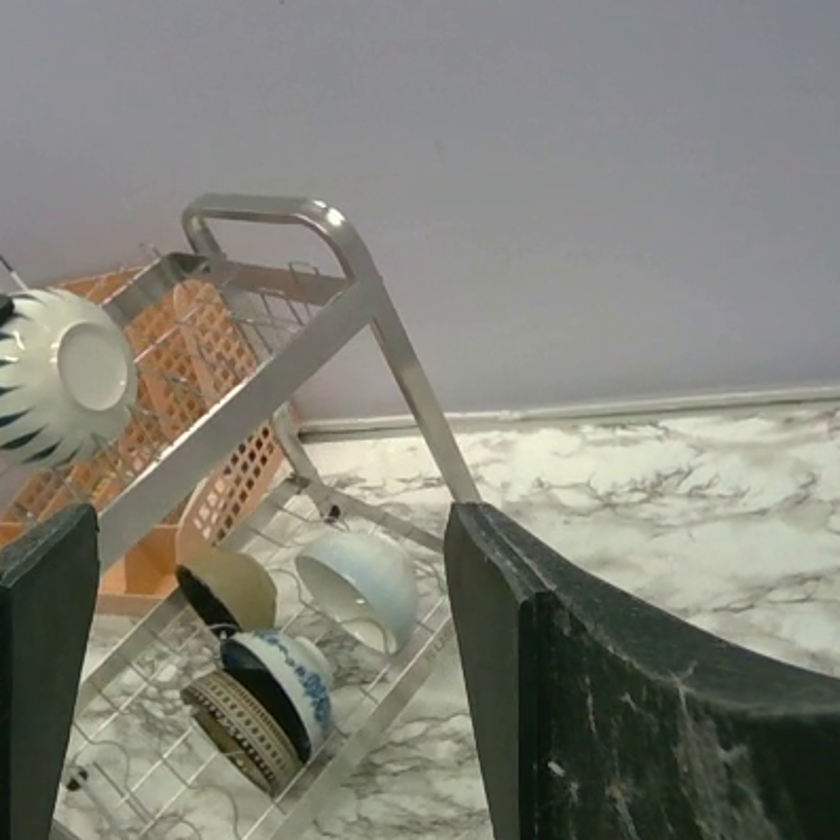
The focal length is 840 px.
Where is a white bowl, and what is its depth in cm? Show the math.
Position in the image: (49, 388)
Endpoints: (5, 453), (103, 312)
Size in pixels = sqrt((103 - 5)**2 + (453 - 312)**2) = 172 px
Physical size ~ 10.0 cm
Distance = focal length * physical size / size in pixels = 840 * 10.0 / 172 = 48.8 cm
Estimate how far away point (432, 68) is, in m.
0.73
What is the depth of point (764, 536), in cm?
70.3
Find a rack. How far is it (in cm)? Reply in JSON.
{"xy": [163, 832], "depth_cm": 73.0}
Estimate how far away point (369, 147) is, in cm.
80.9
